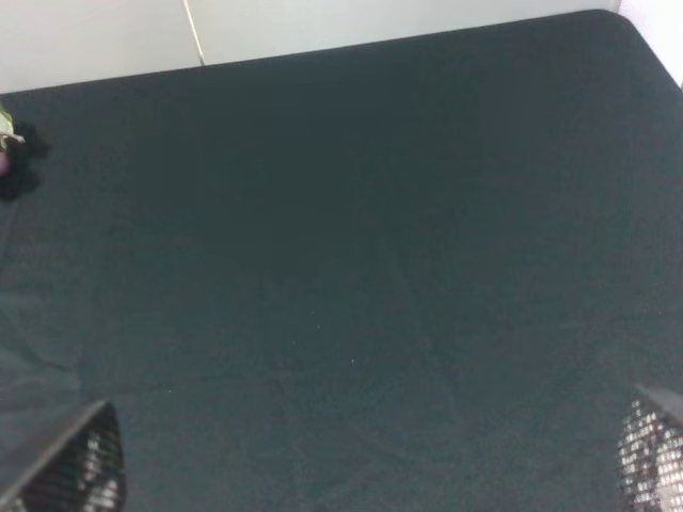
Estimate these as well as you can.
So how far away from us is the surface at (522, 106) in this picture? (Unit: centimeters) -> 57.3
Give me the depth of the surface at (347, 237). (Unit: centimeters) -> 48.3
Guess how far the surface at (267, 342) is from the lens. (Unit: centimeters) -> 42.6
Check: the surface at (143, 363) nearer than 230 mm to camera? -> no
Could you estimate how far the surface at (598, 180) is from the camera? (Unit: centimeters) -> 50.6
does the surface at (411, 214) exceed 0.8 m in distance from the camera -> no
